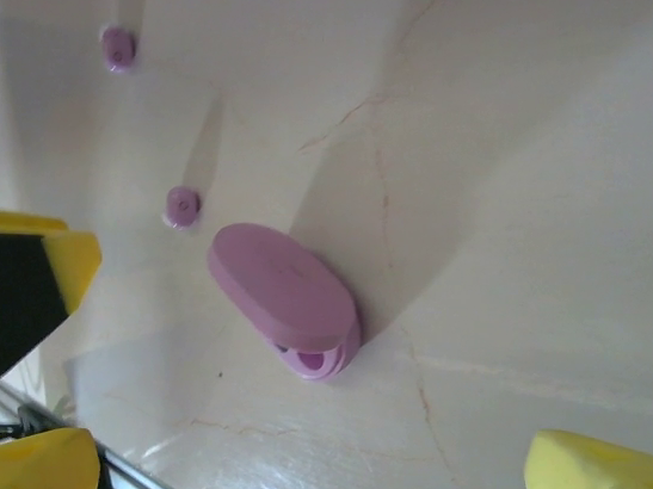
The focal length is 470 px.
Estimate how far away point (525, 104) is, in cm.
13.1
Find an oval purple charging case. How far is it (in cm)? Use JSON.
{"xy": [288, 293], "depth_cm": 15.3}
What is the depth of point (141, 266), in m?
0.295
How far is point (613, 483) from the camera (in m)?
0.069
